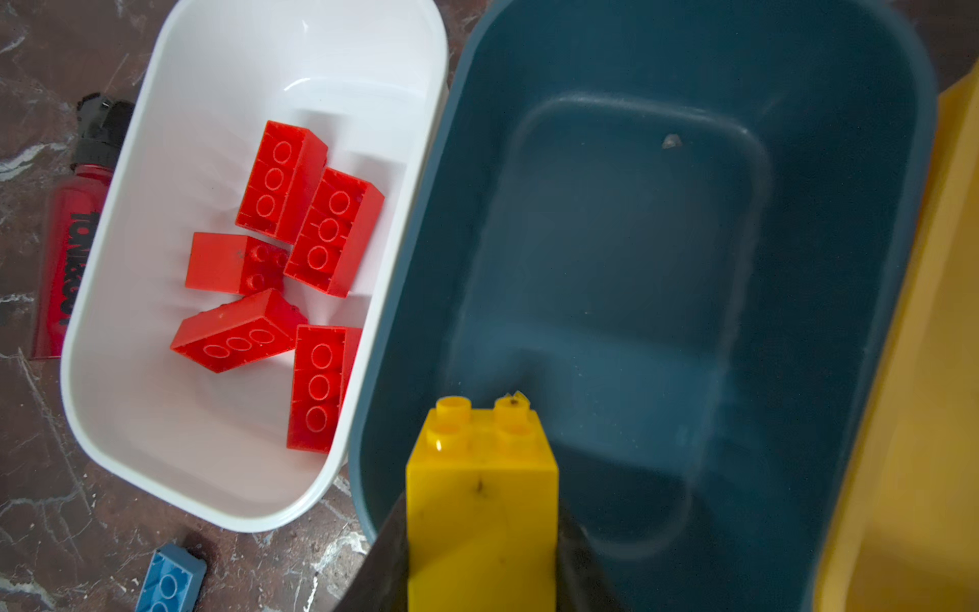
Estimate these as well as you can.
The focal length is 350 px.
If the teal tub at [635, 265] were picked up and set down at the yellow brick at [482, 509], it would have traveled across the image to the left.
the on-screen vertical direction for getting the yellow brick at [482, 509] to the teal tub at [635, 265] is up
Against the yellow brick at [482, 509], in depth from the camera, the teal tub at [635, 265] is farther.
